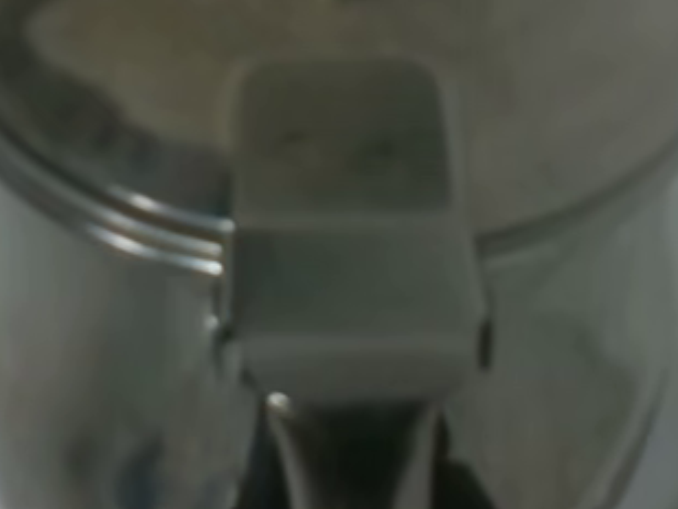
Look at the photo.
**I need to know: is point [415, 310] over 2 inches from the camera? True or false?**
True

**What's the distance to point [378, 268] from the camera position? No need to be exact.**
Around 4 inches

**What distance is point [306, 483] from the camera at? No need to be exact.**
Around 3 inches

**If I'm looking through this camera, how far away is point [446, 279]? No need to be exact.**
Around 4 inches

